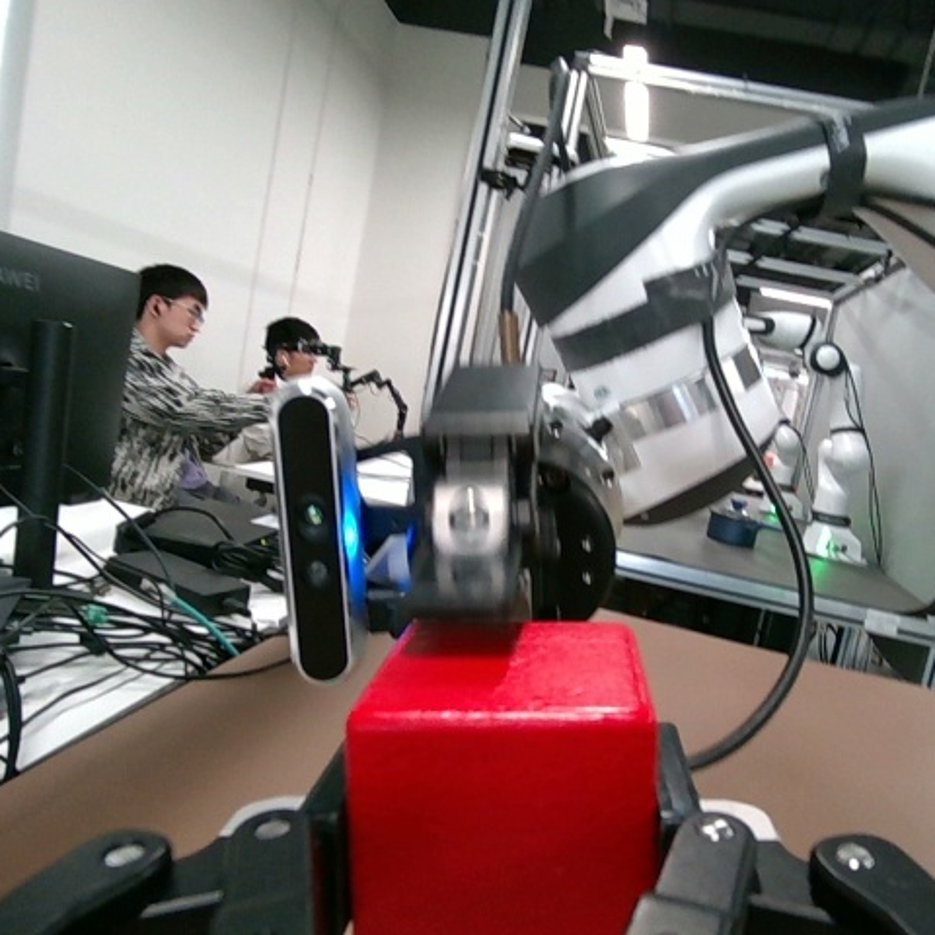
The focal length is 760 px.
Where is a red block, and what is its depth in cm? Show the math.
Location: (505, 745)
Edge pixels: (347, 778), (655, 778)
Apparent span = 655 - 347 = 308 px
Actual span: about 4.9 cm
Distance from the camera = focal length * actual span / apparent span = 760 * 4.9 / 308 = 12.1 cm
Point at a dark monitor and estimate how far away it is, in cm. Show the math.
Location: (6, 293)
Edge pixels: (35, 244), (35, 493)
Apparent span = 493 - 244 = 249 px
Actual span: about 29.4 cm
Distance from the camera = focal length * actual span / apparent span = 760 * 29.4 / 249 = 89.7 cm
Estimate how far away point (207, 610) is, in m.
0.963
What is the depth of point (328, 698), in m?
0.797
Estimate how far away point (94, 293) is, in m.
0.990
